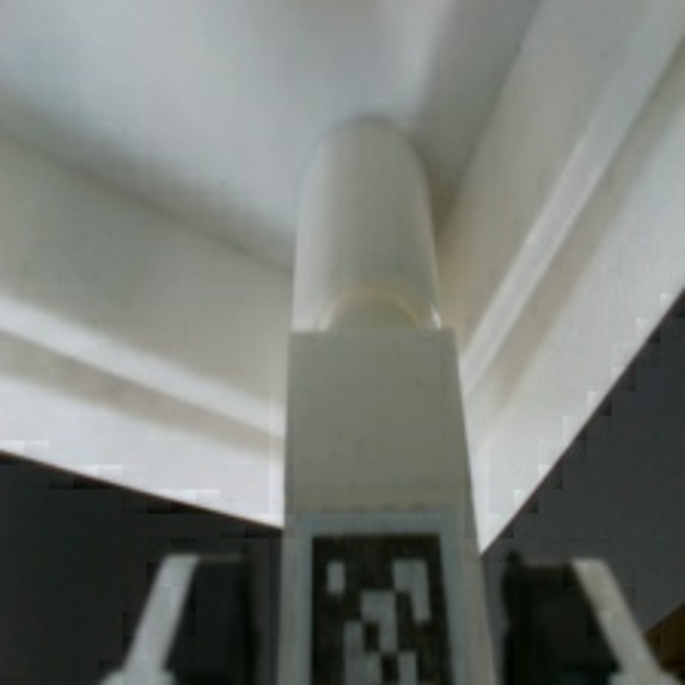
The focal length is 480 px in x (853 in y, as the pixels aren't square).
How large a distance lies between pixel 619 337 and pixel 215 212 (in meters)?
0.095

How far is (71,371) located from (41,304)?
0.012m

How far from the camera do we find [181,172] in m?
0.117

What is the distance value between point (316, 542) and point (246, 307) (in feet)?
0.190

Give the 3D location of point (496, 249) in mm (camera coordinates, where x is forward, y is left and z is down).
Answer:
(103, -32, -11)

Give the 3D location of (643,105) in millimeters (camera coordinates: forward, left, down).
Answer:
(77, -47, -21)

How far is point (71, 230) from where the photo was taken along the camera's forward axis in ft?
0.374

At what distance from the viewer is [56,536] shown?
0.680 ft

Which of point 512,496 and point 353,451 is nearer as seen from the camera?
point 353,451

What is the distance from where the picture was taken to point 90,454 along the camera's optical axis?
12.6 centimetres

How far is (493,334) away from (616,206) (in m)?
0.028

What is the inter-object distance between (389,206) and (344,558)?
0.045m

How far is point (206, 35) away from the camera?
10.2 centimetres

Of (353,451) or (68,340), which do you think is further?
(68,340)

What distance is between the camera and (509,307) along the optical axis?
10.0cm

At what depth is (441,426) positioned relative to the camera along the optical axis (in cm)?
8.4

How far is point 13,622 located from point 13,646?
2.3cm

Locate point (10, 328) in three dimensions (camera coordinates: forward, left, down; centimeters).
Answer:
(10.8, 7.5, -0.1)

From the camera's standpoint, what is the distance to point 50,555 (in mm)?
216

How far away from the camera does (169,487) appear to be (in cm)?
13.3

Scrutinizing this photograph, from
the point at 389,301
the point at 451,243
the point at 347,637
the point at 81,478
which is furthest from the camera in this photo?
the point at 81,478

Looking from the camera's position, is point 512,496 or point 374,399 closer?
point 374,399

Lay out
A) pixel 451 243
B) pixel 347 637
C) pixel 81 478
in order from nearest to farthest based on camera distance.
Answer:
pixel 347 637
pixel 451 243
pixel 81 478
